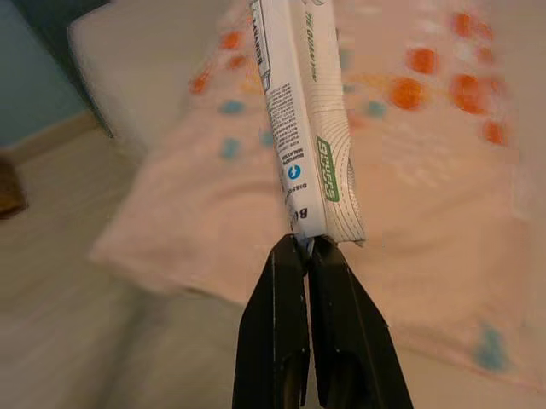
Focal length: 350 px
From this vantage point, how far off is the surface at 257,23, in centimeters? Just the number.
12.1

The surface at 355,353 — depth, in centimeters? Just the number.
6.6

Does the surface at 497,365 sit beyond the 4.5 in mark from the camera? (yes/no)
yes

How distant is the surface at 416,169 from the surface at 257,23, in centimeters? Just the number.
16.7

